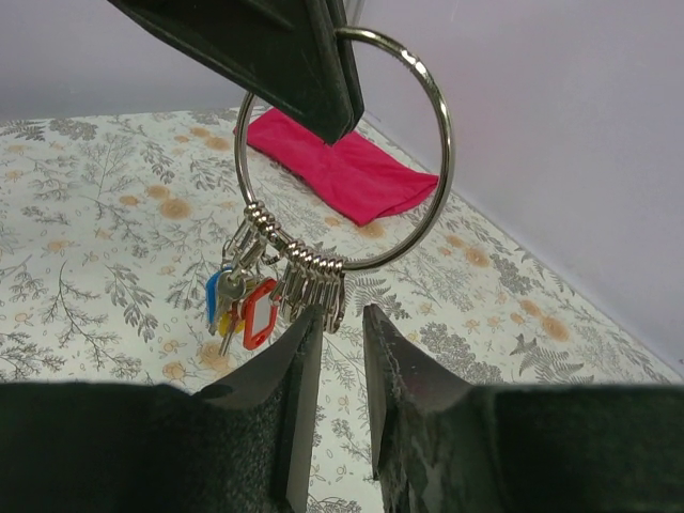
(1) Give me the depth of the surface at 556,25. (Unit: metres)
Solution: Maybe 0.591 metres.
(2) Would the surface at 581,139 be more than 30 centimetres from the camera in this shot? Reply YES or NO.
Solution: YES.
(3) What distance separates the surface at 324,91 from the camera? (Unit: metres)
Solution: Around 0.136 metres.
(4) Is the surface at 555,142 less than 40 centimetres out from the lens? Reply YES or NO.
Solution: NO.
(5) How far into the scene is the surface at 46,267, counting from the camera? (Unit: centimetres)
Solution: Depth: 41.5 centimetres.
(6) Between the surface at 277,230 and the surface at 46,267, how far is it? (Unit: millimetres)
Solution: Straight line: 370 millimetres.
